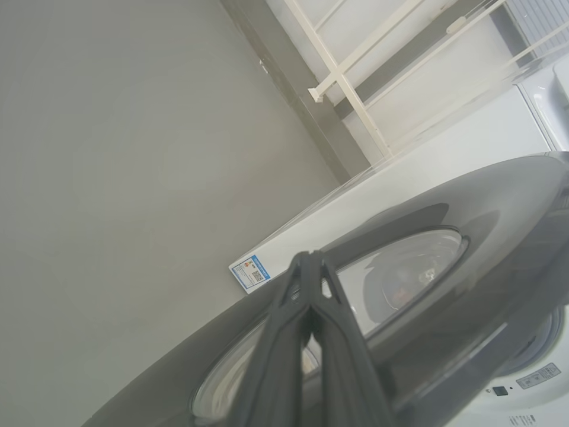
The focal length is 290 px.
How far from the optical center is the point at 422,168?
0.386 m

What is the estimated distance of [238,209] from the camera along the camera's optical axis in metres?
0.842

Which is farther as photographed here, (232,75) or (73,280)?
(232,75)

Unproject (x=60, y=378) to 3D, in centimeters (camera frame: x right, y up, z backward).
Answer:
(-34.7, -25.7, -47.9)

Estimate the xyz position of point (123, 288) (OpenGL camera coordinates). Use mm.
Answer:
(-305, -144, -589)

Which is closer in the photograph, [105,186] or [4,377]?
[4,377]

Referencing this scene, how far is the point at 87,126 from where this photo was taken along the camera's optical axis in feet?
2.200

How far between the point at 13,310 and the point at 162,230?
278mm

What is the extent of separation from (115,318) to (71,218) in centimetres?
20.5

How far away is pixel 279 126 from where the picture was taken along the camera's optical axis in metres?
1.141

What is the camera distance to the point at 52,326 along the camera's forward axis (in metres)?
0.498

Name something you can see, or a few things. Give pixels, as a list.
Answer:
- cream railing [349,89]

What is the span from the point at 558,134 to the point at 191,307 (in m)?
0.702

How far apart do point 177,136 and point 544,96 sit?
793 millimetres

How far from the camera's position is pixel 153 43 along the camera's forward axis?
2.883 ft

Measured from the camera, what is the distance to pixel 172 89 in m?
0.862

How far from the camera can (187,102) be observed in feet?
2.881

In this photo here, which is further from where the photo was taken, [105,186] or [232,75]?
[232,75]
